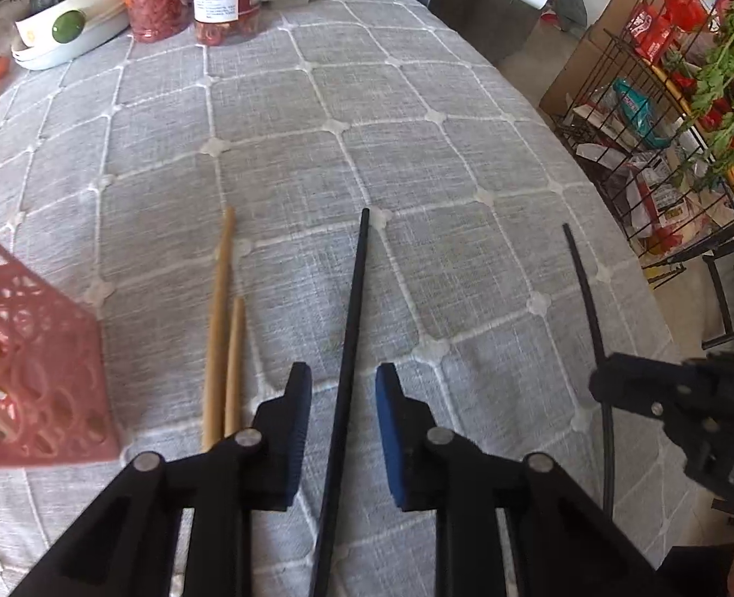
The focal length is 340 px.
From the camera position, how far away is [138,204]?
140 millimetres

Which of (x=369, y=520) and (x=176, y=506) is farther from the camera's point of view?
(x=369, y=520)

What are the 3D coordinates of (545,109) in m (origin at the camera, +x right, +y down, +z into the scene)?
(0.556, -0.564, 0.797)

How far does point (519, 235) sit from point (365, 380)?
12.3 cm

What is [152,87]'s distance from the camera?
0.550 ft

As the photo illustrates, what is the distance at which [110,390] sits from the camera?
0.360 feet

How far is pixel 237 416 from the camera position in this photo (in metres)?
0.118

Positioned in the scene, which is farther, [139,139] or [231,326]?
[139,139]

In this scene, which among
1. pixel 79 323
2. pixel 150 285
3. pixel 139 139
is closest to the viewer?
pixel 79 323

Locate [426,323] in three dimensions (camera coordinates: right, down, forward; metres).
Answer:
(0.027, 0.011, 0.151)

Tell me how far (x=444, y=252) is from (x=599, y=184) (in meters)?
0.397

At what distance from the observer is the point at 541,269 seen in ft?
0.575

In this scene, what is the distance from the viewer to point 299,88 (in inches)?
7.42

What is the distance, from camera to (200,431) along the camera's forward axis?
0.377ft

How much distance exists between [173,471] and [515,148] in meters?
0.260

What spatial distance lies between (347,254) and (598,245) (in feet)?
0.586

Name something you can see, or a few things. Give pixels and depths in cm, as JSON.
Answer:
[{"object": "tablecloth", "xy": [466, 273], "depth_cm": 16.4}]

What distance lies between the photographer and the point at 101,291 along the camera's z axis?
12.2 cm
